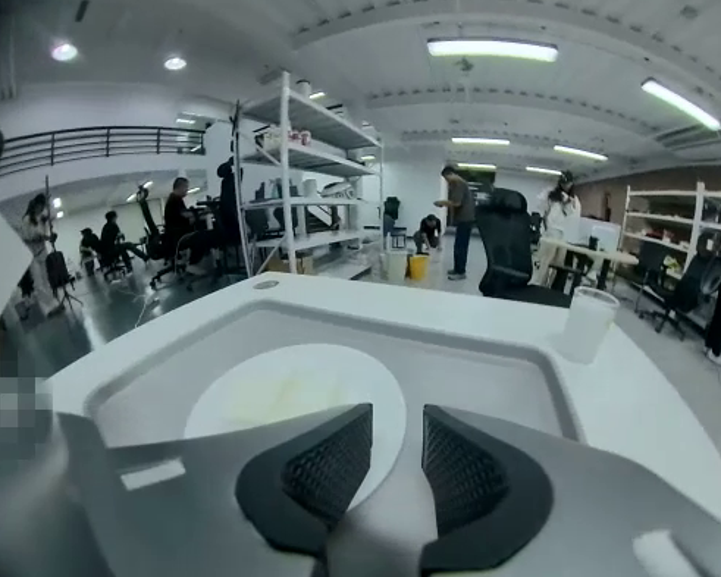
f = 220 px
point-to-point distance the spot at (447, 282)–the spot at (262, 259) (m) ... 1.67
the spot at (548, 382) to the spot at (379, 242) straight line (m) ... 2.43
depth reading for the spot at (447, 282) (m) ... 2.10
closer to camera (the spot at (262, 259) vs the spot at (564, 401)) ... spot at (564, 401)
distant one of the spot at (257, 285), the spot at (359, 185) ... spot at (359, 185)
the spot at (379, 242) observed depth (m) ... 2.46
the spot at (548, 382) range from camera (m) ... 0.10
